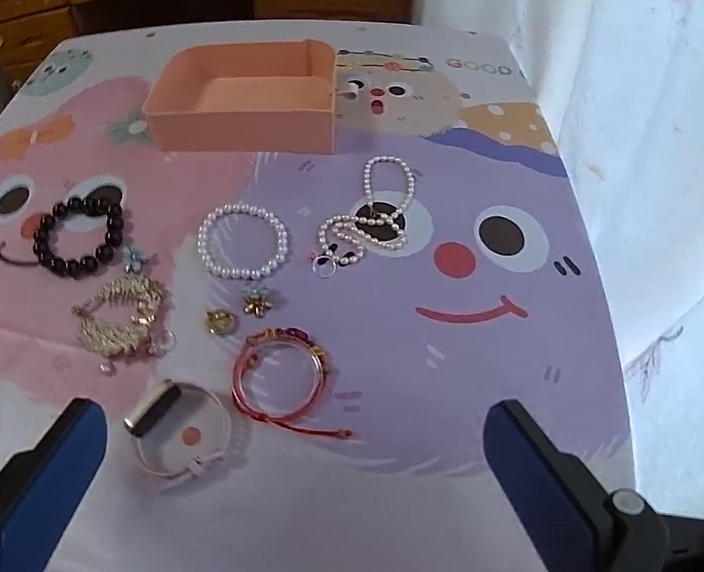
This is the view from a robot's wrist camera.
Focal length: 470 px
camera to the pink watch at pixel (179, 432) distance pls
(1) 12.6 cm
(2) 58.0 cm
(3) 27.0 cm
(3) 27.0 cm
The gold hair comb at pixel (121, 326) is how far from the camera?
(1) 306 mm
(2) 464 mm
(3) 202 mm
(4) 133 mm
(1) 306 mm
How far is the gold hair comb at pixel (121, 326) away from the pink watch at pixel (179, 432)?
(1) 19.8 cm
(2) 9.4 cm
(2) 9.4 cm
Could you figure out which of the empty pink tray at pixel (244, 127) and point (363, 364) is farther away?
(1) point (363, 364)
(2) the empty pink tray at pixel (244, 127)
(2) the empty pink tray at pixel (244, 127)
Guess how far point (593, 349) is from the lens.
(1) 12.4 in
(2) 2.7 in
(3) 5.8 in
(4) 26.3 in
(1) 12.4 in
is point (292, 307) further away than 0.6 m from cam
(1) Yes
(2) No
(2) No
